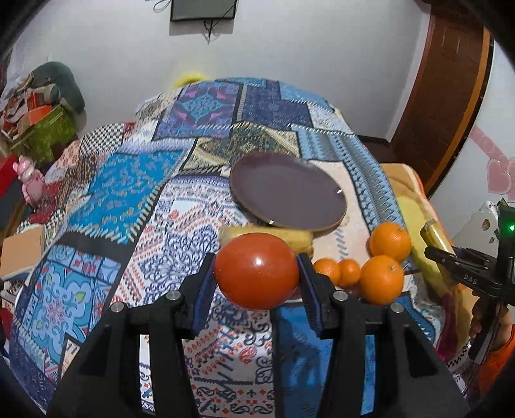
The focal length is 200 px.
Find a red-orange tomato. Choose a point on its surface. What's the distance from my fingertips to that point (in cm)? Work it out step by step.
Where the fingertips would meet: at (257, 259), depth ≈ 13.1 cm
Red-orange tomato: at (256, 269), depth ≈ 9.6 cm
Forward = object depth - fingertip depth = 9.6 - 13.1 = -3.5 cm
Right of the fingertips ≈ -0.1 cm
Down from the fingertips ≈ -0.4 cm
Straight-line distance = √(forward² + right² + down²) = √((-3.5)² + (-0.1)² + (-0.4)²) = 3.5 cm
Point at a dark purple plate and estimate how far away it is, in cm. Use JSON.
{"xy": [281, 189], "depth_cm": 31.9}
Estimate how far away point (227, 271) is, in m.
0.099
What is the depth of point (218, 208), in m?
0.274
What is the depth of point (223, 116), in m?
0.469
